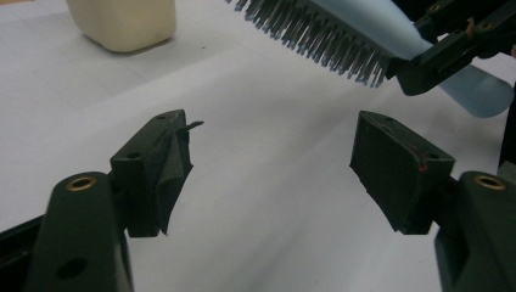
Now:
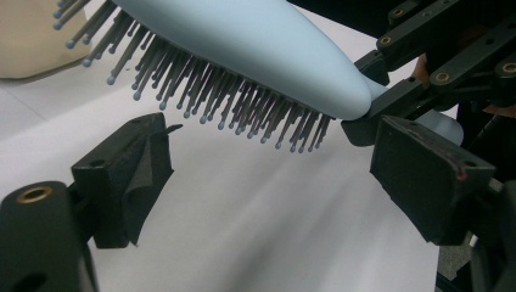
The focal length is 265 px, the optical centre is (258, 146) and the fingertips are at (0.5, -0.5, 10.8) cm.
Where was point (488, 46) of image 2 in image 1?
out of view
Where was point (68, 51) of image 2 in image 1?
[161, 31]
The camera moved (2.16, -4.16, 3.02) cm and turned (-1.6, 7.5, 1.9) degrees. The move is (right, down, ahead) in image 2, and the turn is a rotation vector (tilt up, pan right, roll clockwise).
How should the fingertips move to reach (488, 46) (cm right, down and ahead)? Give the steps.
Same point in image 1: out of view, so can't triangulate
Estimated depth ≈ 11.2 cm
Right of the camera = (x − centre x) × depth ÷ focal length = (488 − 258) × 11.2 ÷ 265 = 9.7 cm
Down from the camera = (y − centre y) × depth ÷ focal length = (46 − 146) × 11.2 ÷ 265 = -4.2 cm
From the fingertips = (right, down, depth) − fingertips = (9.7, -4.2, 11.2) − (0.5, -0.5, 10.8) = (9.2, -3.7, 0.4) cm
Between the fingers? no
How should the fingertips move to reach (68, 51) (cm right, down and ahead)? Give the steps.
Same point in image 1: (161, 31)
Lens distortion: small
Corrected for the turn = (161, 31) rotated by (1.6, -7.5, -1.9) degrees = (114, 19)
Parallax in x = 114 − 68 = 46 px
Pixels from centre = 114 − 258 = -144 px
Depth = (focal length × move right − pixels from centre × move ahead) ÷ parallax = (265 × 2.16 − (-144) × 3.02) ÷ 46 = (572.4 − (-434.88)) ÷ 46 = 1007.28 ÷ 46 = 21.9 cm
Right of the camera ≈ -15.8 cm
Down from the camera ≈ -8.0 cm
From the fingertips = (right, down, depth) − fingertips = (-15.8, -8.0, 21.9) − (0.5, -0.5, 10.8) = (-16.3, -7.5, 11.1) cm
Between the fingers? no
